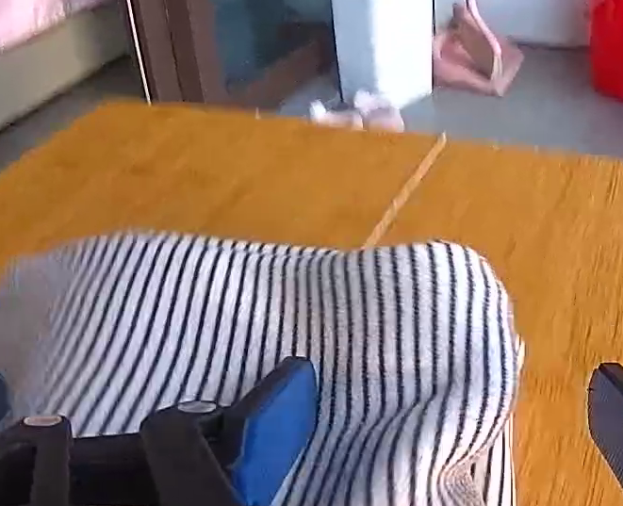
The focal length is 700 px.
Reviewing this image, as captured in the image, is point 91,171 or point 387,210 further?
point 91,171

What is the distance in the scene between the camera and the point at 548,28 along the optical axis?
1785mm

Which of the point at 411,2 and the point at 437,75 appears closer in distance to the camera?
the point at 411,2

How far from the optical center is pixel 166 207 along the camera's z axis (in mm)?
379

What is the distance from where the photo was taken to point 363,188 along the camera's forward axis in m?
0.37

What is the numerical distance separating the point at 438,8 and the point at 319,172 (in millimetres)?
1507

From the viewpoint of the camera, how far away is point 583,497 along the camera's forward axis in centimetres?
18.9

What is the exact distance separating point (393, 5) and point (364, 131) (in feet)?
3.72

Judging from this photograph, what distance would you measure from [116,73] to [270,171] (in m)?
1.64

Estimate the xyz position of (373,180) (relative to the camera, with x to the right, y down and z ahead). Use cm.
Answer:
(3.3, -3.9, 37.4)

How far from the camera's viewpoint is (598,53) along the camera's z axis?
151.0 centimetres

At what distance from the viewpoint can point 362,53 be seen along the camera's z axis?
1.51 meters

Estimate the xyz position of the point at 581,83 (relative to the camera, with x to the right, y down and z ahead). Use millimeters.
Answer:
(662, -424, 1619)

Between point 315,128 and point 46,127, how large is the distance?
4.687 feet

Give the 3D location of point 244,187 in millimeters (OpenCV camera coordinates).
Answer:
(-37, -36, 386)

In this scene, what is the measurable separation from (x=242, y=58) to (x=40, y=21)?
1.801 ft

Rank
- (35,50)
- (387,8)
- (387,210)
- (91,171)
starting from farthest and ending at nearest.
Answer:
(35,50), (387,8), (91,171), (387,210)

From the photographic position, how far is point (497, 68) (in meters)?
1.63

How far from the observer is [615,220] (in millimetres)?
308

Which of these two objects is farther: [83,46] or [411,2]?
[83,46]

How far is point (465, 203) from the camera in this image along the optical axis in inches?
13.44

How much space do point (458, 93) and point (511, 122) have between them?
7.77 inches

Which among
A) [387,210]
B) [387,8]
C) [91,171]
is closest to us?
[387,210]
